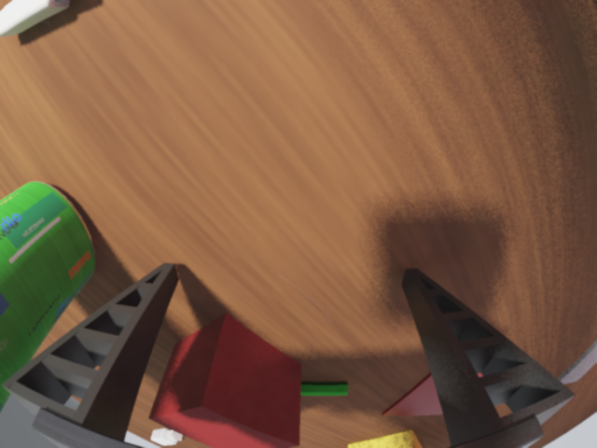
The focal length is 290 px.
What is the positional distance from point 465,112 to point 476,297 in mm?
84

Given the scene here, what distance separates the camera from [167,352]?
0.14m

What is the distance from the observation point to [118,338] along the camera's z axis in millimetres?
61

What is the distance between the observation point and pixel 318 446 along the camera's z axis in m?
0.21

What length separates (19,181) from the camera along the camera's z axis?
0.09 m

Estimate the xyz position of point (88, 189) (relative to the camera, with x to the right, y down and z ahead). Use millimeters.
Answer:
(-81, -13, 89)

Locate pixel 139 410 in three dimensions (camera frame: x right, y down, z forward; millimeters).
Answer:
(-145, 170, 194)

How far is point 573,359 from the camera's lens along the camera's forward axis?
0.16 m

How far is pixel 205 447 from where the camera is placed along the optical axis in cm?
23.6

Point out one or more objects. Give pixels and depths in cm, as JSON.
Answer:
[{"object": "block", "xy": [230, 389], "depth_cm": 9.2}, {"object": "tile", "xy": [580, 366], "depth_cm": 16.6}, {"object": "plug", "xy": [166, 437], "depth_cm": 20.4}]

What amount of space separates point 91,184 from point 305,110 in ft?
0.27

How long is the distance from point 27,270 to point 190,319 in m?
0.08

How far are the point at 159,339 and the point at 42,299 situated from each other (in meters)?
0.07

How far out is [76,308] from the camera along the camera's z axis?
125 mm

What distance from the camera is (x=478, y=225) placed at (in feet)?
0.30
